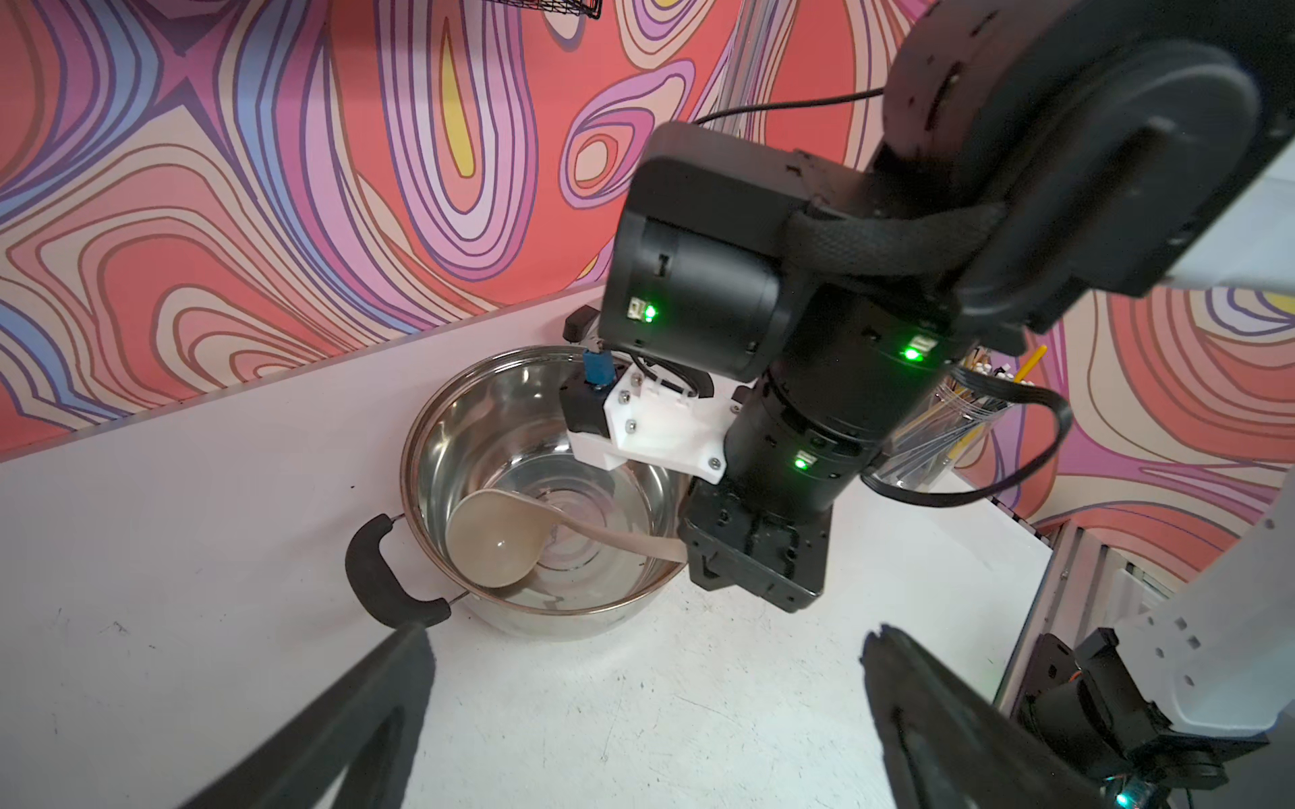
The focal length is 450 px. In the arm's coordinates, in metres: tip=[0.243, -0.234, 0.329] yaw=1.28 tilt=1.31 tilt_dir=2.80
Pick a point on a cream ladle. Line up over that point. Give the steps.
Cream ladle: at (494, 541)
Where the gripper would land: below the image
Offset right in the image ~ -0.082 m
Offset up in the image ~ 0.167 m
Image right, in the arm's axes = (cos(yaw), sin(yaw)) = (cos(1.28), sin(1.28)) = (0.287, 0.958)
Image up, in the arm's axes = (-sin(yaw), cos(yaw)) = (-0.958, 0.287)
Move = offset right * image right + offset up * image up = -0.082 * (0.287, 0.958) + 0.167 * (-0.958, 0.287) = (-0.184, -0.031) m
New position = tip + move = (0.243, -0.234) + (-0.184, -0.031) = (0.059, -0.265) m
Distance to move = sqrt((-0.184)**2 + (-0.031)**2) = 0.187 m
Lined up before the move (within 0.02 m)? 0.187 >= 0.02, so no
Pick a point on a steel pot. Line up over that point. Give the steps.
Steel pot: at (477, 419)
Where the gripper would land: below the image
Offset right in the image ~ -0.123 m
Offset up in the image ~ 0.271 m
Image right, in the arm's axes = (cos(yaw), sin(yaw)) = (cos(1.28), sin(1.28)) = (0.287, 0.958)
Image up, in the arm's axes = (-sin(yaw), cos(yaw)) = (-0.958, 0.287)
Move = offset right * image right + offset up * image up = -0.123 * (0.287, 0.958) + 0.271 * (-0.958, 0.287) = (-0.295, -0.040) m
New position = tip + move = (0.243, -0.234) + (-0.295, -0.040) = (-0.052, -0.274) m
Distance to move = sqrt((-0.295)**2 + (-0.040)**2) = 0.298 m
Lined up before the move (within 0.02 m)? 0.298 >= 0.02, so no
